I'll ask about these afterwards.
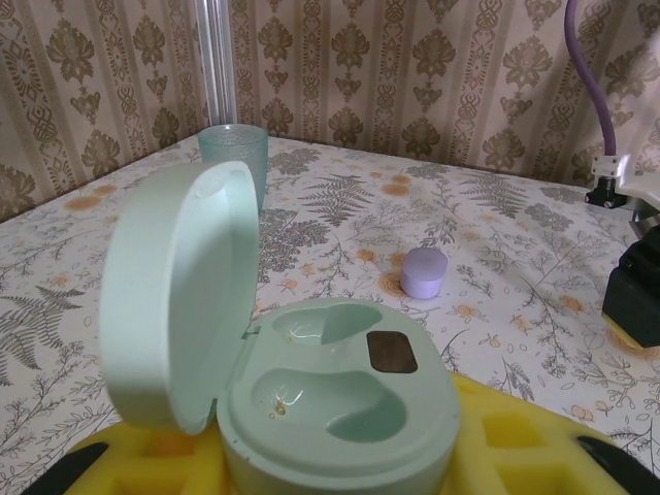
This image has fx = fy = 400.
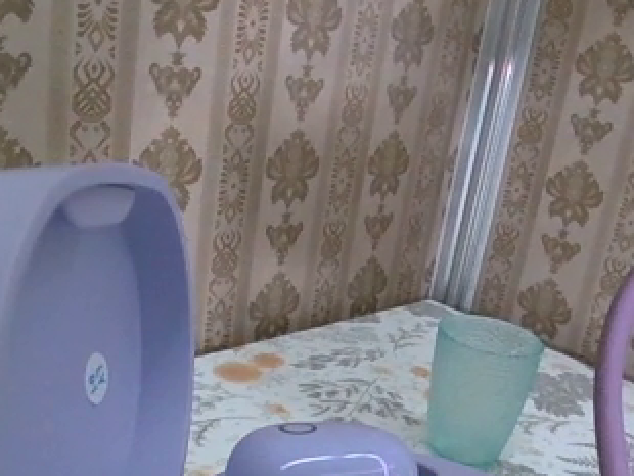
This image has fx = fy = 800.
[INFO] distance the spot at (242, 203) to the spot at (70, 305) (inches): 24.9
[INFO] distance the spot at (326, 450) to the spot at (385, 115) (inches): 29.7
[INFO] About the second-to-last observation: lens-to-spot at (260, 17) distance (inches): 27.7
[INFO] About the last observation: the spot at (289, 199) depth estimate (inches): 29.5
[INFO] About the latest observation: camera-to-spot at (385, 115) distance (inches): 32.2
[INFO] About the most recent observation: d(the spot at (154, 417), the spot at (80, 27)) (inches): 19.9
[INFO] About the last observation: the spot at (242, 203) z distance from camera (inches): 27.8
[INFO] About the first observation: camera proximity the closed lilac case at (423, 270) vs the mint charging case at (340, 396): mint charging case
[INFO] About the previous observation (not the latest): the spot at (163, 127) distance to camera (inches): 27.1
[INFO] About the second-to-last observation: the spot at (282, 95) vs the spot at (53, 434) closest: spot at (53, 434)
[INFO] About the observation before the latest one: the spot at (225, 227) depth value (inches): 3.5
